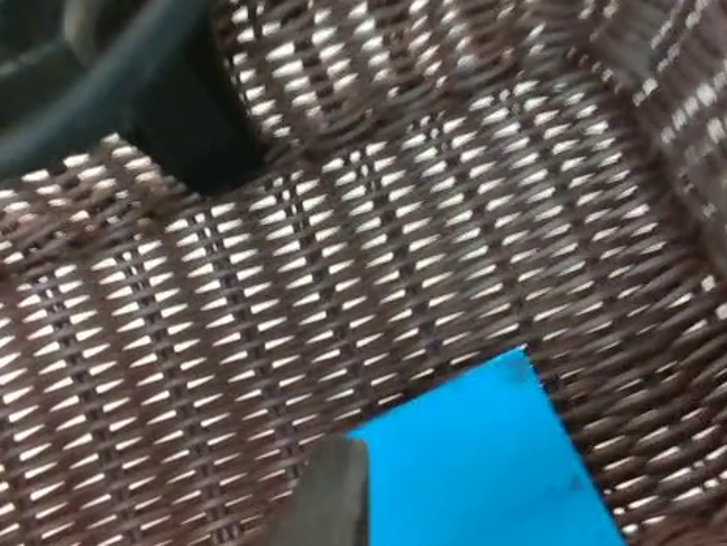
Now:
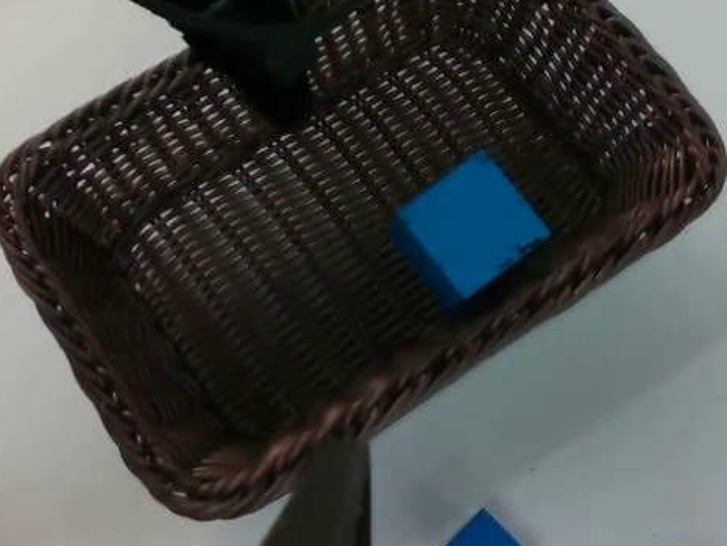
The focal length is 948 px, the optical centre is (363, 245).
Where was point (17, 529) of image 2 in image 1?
out of view
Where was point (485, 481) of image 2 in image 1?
out of view
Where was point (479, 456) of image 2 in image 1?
out of view
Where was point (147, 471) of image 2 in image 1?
out of view
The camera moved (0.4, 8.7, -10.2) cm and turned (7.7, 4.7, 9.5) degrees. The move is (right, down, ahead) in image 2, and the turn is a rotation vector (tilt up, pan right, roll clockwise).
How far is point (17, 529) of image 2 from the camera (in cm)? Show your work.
In image 1: out of view, so can't triangulate
Depth by eye ≈ 43.2 cm
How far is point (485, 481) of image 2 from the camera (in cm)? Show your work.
In image 1: out of view, so can't triangulate
Depth by eye ≈ 43.6 cm
